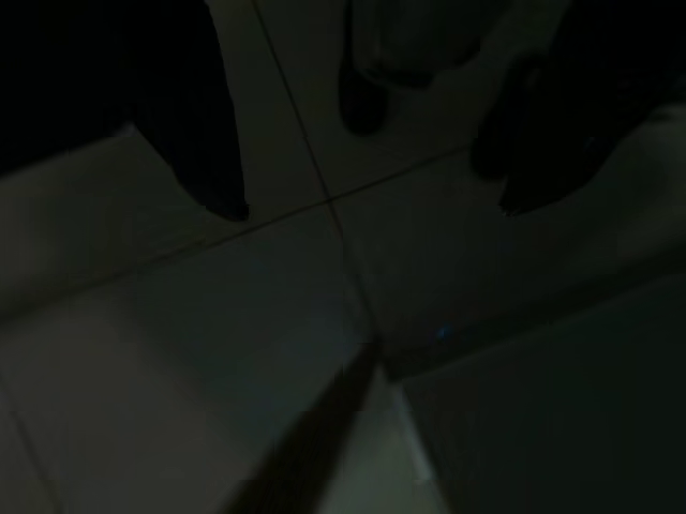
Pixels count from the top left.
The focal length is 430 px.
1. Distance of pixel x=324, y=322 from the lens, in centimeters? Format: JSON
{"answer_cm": 63.9}
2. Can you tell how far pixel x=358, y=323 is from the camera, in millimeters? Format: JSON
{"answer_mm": 640}
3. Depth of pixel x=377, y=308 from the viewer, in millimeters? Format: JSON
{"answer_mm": 638}
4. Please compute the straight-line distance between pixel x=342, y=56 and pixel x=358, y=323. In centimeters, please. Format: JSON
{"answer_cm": 38.6}
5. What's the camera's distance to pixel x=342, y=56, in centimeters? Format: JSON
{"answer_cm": 59.1}
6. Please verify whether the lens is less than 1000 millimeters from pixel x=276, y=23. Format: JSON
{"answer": true}
